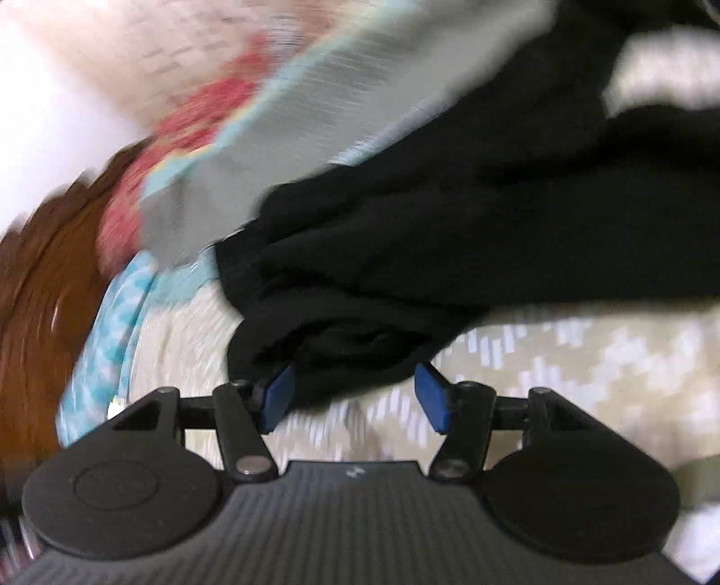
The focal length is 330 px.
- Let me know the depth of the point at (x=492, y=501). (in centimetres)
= 4.5
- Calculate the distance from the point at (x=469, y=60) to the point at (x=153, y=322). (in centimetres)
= 77.3
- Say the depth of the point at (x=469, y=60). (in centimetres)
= 33.9
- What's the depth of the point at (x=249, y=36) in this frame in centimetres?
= 94.4
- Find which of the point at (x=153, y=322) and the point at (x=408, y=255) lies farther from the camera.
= point at (x=153, y=322)
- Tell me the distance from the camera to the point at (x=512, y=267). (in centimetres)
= 16.7
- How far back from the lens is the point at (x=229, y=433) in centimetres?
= 6.8
